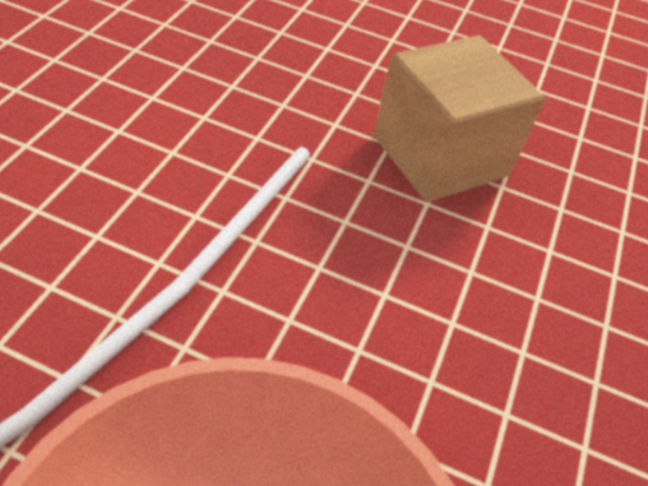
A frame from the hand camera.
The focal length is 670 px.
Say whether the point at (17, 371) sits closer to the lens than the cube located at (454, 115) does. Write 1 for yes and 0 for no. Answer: 1
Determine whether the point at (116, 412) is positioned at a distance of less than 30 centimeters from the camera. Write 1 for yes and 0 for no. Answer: 1
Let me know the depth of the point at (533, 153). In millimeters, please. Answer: 231 millimeters
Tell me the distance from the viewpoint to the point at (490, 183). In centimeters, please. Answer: 21.9 centimeters
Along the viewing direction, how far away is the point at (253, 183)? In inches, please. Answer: 8.1 inches
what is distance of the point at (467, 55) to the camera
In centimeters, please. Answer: 20.5 centimeters
